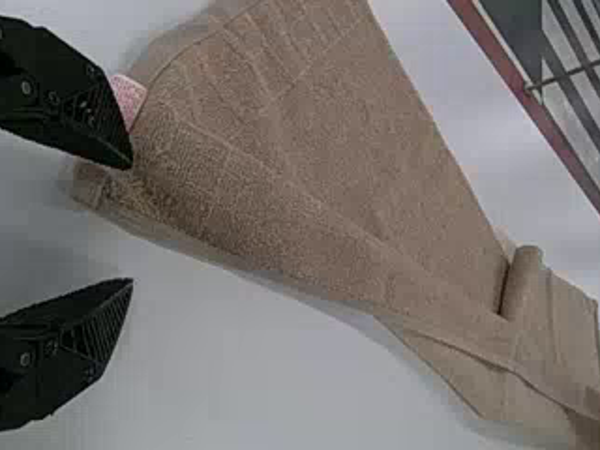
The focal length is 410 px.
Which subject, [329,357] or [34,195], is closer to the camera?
[34,195]

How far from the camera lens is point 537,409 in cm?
45.5

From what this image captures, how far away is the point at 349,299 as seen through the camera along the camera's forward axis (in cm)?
29.6

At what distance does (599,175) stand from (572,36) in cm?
155.8

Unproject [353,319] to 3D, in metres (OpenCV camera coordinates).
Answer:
(0.039, 0.069, 0.300)

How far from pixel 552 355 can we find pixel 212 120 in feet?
1.65

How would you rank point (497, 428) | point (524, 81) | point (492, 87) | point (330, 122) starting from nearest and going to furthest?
1. point (330, 122)
2. point (497, 428)
3. point (492, 87)
4. point (524, 81)

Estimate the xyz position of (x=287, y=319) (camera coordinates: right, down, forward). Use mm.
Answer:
(-8, 60, 259)

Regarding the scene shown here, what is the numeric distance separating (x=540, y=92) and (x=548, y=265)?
366.8 cm

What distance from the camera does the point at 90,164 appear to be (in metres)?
0.19

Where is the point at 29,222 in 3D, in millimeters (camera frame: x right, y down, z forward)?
(-120, -1, 172)

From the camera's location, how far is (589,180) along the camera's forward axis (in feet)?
13.48

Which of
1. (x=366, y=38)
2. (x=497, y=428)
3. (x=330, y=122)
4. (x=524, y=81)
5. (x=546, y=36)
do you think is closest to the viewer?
(x=330, y=122)

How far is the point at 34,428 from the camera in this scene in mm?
161

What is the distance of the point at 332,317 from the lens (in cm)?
28.6

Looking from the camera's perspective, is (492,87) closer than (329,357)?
No

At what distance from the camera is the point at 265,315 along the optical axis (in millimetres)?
248

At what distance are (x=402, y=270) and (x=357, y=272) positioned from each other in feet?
0.17

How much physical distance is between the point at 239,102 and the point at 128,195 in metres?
0.10

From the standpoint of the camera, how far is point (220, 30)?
254 mm

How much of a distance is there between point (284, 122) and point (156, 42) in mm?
97

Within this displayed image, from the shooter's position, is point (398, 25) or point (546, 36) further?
point (546, 36)

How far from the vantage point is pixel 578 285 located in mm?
650
